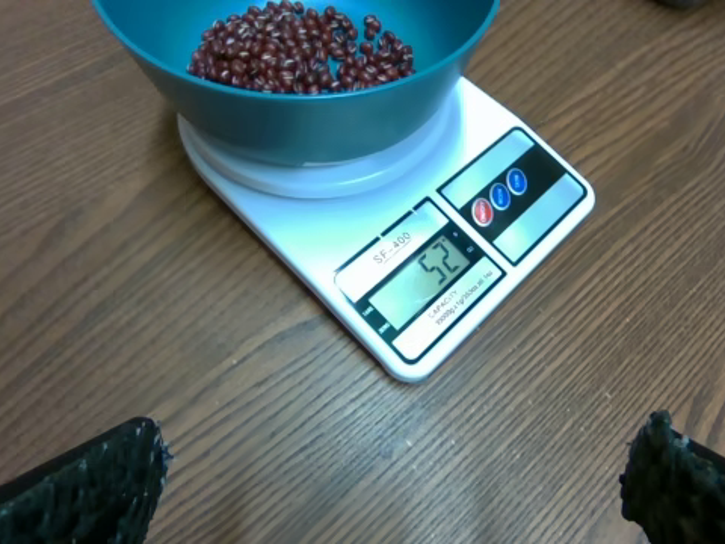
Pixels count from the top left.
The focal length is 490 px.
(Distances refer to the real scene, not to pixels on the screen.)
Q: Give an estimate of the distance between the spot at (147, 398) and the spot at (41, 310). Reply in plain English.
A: 7 cm or so.
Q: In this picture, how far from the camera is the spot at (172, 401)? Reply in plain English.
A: The depth is 22 cm.
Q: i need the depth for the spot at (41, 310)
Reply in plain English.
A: Somewhere near 24 cm.
